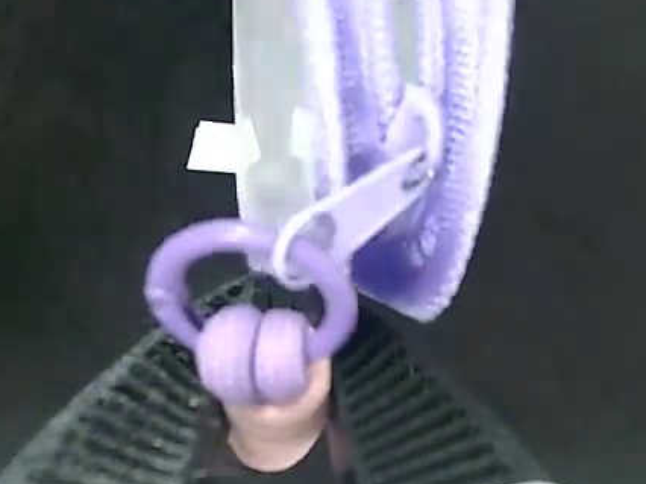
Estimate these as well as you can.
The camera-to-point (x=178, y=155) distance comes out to 28.0cm.
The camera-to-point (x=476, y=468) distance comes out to 9.0cm.
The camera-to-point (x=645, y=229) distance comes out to 32.1cm.
